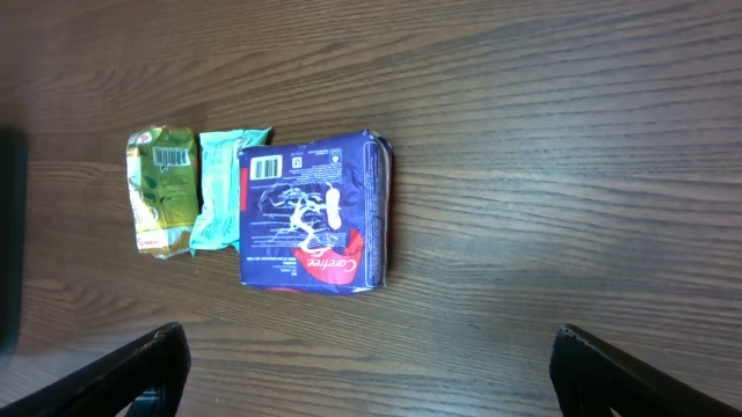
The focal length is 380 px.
Question: Reading the photo row by row from the bottom, which of the barcode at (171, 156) or the teal packet at (215, 233) would you reach first?
Answer: the teal packet

Question: Suppose the picture were reflected as in a mirror. Where would the teal packet at (215, 233) sit relative to the gripper, left or right?
Answer: right

Question: If a marble started at the teal packet at (215, 233) and rolled straight toward the left edge of the photo, would it cross the photo's centre line?
Answer: no

